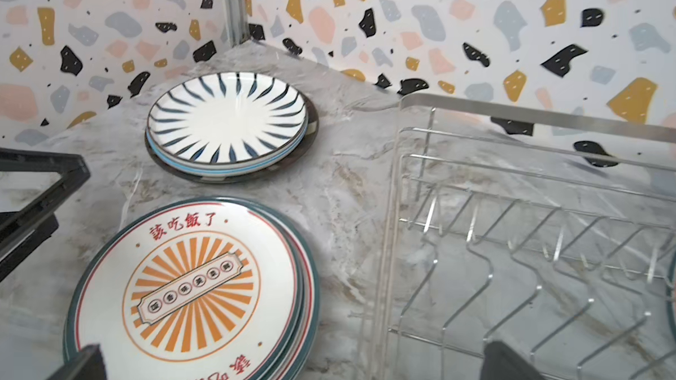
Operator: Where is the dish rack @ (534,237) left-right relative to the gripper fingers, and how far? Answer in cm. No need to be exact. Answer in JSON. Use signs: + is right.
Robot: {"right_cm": 25}
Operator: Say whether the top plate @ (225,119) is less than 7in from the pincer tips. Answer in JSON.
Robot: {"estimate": false}
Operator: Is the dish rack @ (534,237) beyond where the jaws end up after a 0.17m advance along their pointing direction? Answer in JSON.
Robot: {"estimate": true}
